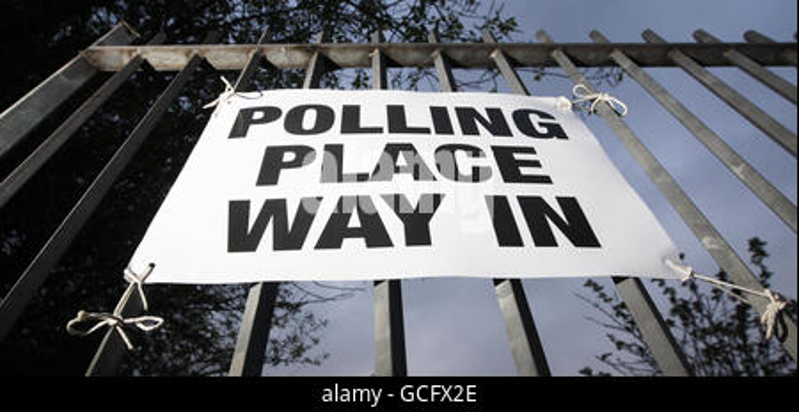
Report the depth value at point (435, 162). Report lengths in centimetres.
69.9 centimetres
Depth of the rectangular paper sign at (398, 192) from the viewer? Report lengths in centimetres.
64.6 centimetres
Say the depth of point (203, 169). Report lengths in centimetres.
66.7 centimetres
